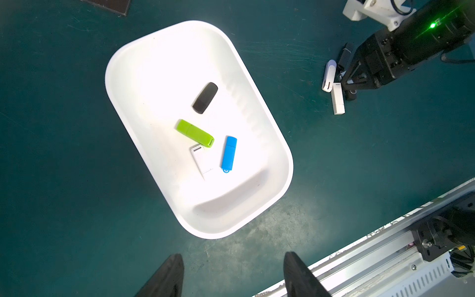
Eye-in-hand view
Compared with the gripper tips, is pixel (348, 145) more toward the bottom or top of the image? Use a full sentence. Pixel (348, 145) is nearer the top of the image than the gripper tips.
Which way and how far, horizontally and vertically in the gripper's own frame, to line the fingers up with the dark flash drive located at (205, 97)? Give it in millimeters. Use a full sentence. In gripper coordinates, pointing the fingers straight at the dark flash drive located at (205, 97) calls for a shift of 46 millimeters left and 46 millimeters up.
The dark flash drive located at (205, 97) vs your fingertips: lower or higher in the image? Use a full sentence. The dark flash drive located at (205, 97) is higher in the image.
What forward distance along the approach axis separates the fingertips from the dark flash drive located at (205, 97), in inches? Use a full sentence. Ignoring sideways offset, the dark flash drive located at (205, 97) is ahead of the fingertips along the gripper's pointing direction by 8.1 inches.
